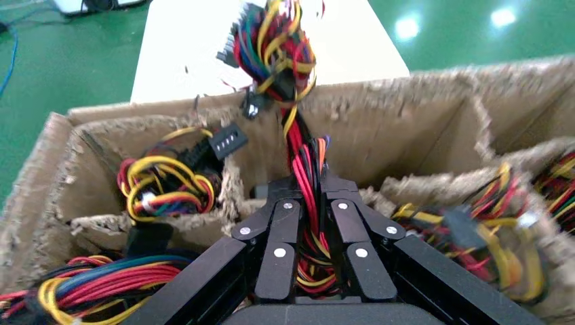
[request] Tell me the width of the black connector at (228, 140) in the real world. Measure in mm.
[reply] ~22 mm
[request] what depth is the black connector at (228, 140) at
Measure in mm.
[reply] ~194 mm
